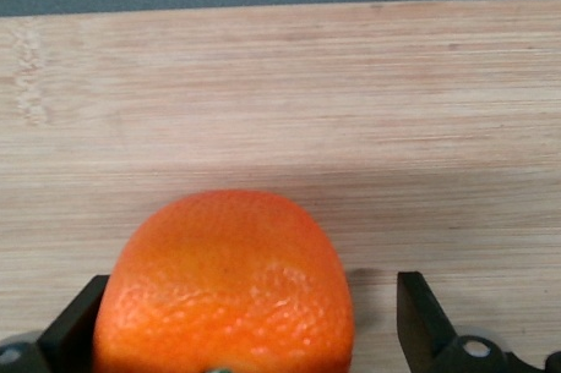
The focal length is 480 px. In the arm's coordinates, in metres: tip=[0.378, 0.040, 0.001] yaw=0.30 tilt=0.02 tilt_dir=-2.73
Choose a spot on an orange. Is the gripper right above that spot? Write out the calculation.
Orange: at (225, 312)
Where the gripper would land: (260, 304)
Offset right in the image ~ -0.002 m
Offset up in the image ~ 0.029 m
Image right, in the arm's axes = (cos(yaw), sin(yaw)) = (cos(0.30), sin(0.30)) = (0.955, 0.296)
Image up, in the arm's axes = (-sin(yaw), cos(yaw)) = (-0.296, 0.955)
Move = offset right * image right + offset up * image up = -0.002 * (0.955, 0.296) + 0.029 * (-0.296, 0.955) = (-0.010, 0.027) m
Goal = tip + move = (0.378, 0.040) + (-0.010, 0.027) = (0.368, 0.067) m
Length of the move = sqrt((-0.010)**2 + 0.027**2) = 0.029 m
Lined up (within 0.02 m)? 0.029 >= 0.02, so no
